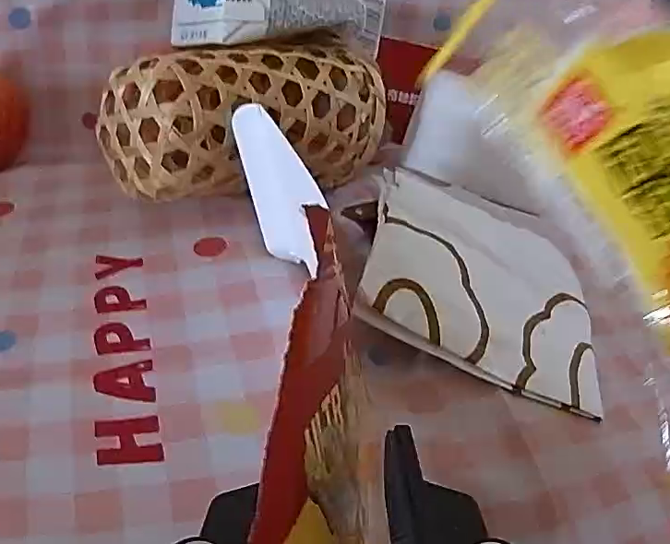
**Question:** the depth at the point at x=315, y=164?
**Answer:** Roughly 287 millimeters.

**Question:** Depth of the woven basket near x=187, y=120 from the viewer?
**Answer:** Roughly 219 millimeters.

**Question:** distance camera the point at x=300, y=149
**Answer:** Roughly 271 millimeters.

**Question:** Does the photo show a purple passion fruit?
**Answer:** No.

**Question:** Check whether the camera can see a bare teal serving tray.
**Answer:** No.

